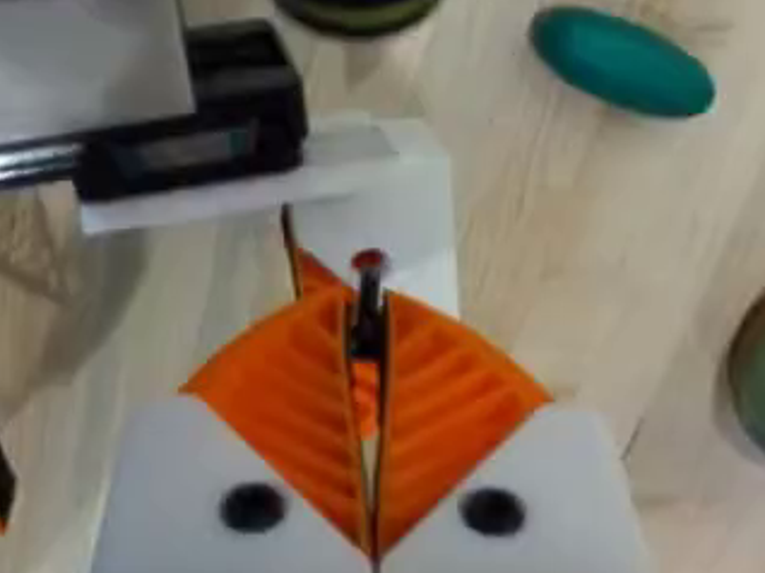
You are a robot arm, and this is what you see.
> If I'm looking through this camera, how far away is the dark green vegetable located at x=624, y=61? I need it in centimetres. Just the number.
37.2
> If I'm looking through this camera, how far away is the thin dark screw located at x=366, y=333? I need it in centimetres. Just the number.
18.8
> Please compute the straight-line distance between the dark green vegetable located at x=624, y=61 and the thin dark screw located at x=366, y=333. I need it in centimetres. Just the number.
23.9
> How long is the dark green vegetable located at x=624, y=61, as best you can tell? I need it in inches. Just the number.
3.5
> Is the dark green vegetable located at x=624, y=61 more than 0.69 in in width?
yes
